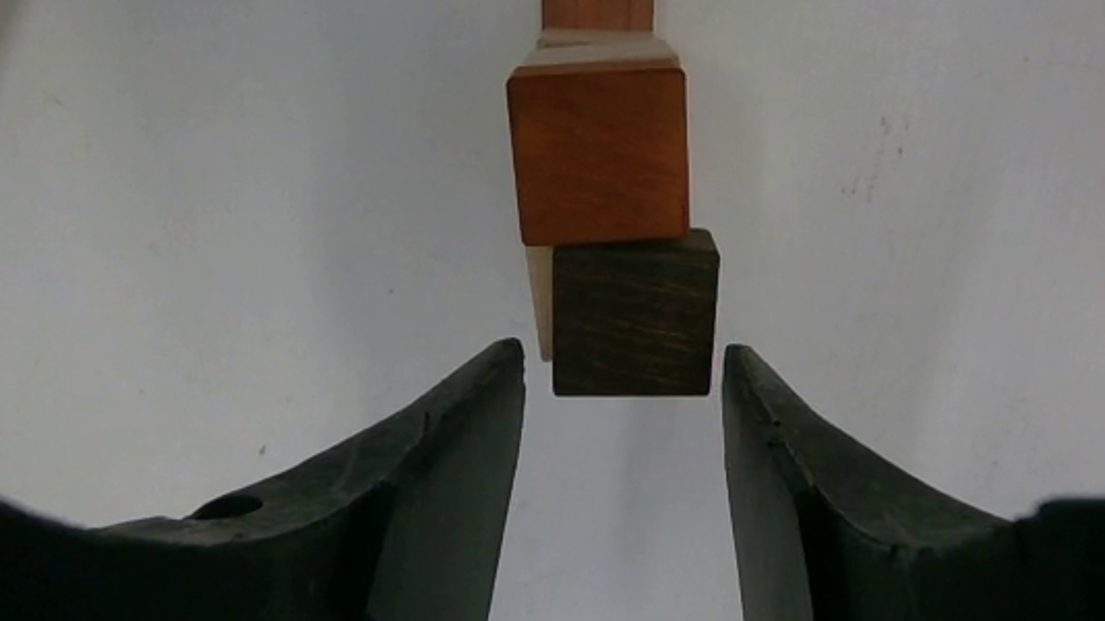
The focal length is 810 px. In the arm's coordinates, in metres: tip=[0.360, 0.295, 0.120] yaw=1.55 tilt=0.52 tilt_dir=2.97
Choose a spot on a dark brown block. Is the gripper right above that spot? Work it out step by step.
Dark brown block: pixel (634, 313)
Spot straight below the gripper: (621, 359)
Error right in the image ≈ 0.003 m
Error up in the image ≈ 0.009 m
Image right, in the arm's axes = (cos(yaw), sin(yaw)) = (cos(1.55), sin(1.55)) = (0.021, 1.000)
Image up, in the arm's axes = (-sin(yaw), cos(yaw)) = (-1.000, 0.021)
Move = error right * image right + error up * image up = 0.003 * (0.021, 1.000) + 0.009 * (-1.000, 0.021) = (-0.009, 0.003) m
Goal = tip + move = (0.360, 0.295) + (-0.009, 0.003) = (0.351, 0.298) m
Distance to move = sqrt((-0.009)^2 + 0.003^2) = 0.009 m
Lined up (within 0.02 m)? 0.009 < 0.02, so yes
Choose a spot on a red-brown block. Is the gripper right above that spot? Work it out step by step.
Red-brown block: pixel (596, 152)
Spot straight below the gripper: (621, 359)
Error right in the image ≈ -0.004 m
Error up in the image ≈ 0.038 m
Image right, in the arm's axes = (cos(yaw), sin(yaw)) = (cos(1.55), sin(1.55)) = (0.021, 1.000)
Image up, in the arm's axes = (-sin(yaw), cos(yaw)) = (-1.000, 0.021)
Move = error right * image right + error up * image up = -0.004 * (0.021, 1.000) + 0.038 * (-1.000, 0.021) = (-0.038, -0.003) m
Goal = tip + move = (0.360, 0.295) + (-0.038, -0.003) = (0.322, 0.292) m
Distance to move = sqrt((-0.038)^2 + (-0.003)^2) = 0.038 m
Lined up (within 0.02 m)? 0.038 >= 0.02, so no
